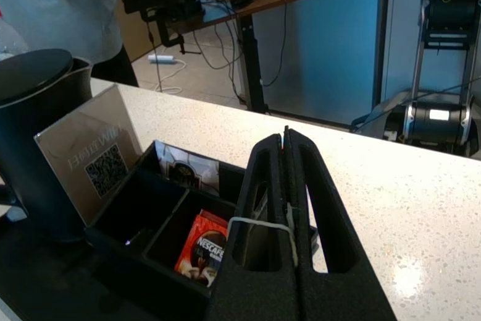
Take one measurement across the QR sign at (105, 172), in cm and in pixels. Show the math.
Physical size ≈ 4.3 cm
Edges: (92, 183), (123, 159)
Apparent size = sqrt((123 - 92)^2 + (183 - 159)^2) = 39 px
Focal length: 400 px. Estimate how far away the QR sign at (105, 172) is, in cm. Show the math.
Depth = focal length * physical size / apparent size = 400 * 4.3 / 39 = 44.1 cm
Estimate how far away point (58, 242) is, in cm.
47.5
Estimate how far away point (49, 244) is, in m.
0.476
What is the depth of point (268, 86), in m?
1.904
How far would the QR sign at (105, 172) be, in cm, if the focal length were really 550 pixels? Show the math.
Depth = focal length * physical size / apparent size = 550 * 4.3 / 39 = 60.6 cm
